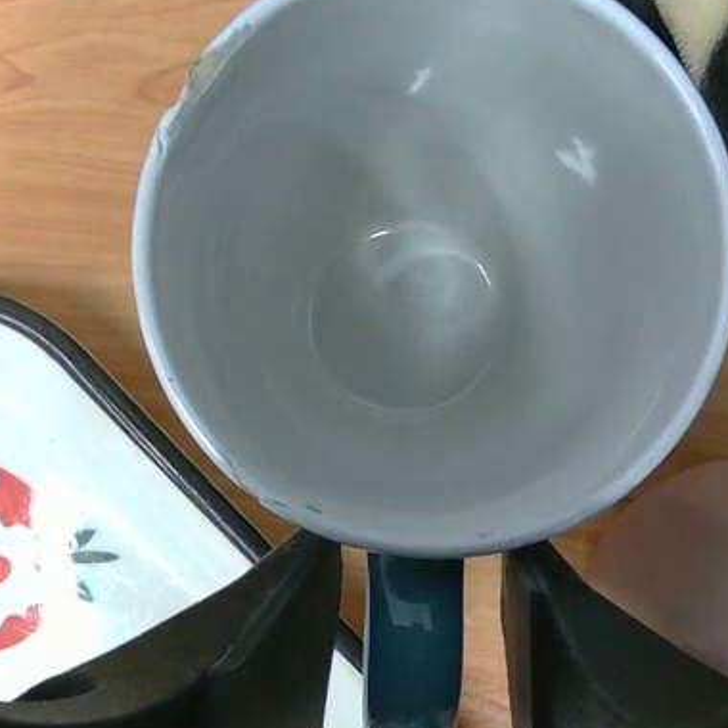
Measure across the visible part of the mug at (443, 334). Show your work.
Real span: about 8.0 cm
Endpoints: (163, 117), (637, 484)
Apparent span = sqrt((637 - 163)^2 + (484 - 117)^2) = 599 px
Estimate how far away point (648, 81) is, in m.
0.112
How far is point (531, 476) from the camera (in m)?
0.123
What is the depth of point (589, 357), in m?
0.134
